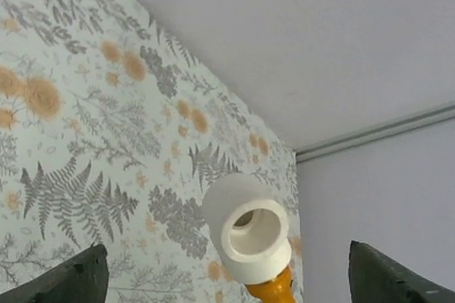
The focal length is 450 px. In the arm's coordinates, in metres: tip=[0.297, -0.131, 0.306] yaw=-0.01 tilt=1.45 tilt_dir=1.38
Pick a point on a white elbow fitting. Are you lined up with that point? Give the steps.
White elbow fitting: at (245, 220)
Spot straight below the gripper: left of the image
Gap right in the image ≈ 0.053 m
Gap up in the image ≈ 0.041 m
Image right, in the arm's axes = (cos(yaw), sin(yaw)) = (cos(-0.01), sin(-0.01)) = (1.000, -0.010)
Image up, in the arm's axes = (-sin(yaw), cos(yaw)) = (0.010, 1.000)
Move = gap right × image right + gap up × image up = 0.053 × (1.000, -0.010) + 0.041 × (0.010, 1.000) = (0.053, 0.040) m
Goal = tip + move = (0.297, -0.131) + (0.053, 0.040) = (0.350, -0.091) m
Length of the move = √(0.053² + 0.040²) = 0.066 m
Lined up (within 0.02 m)? 0.066 ≥ 0.02, so no
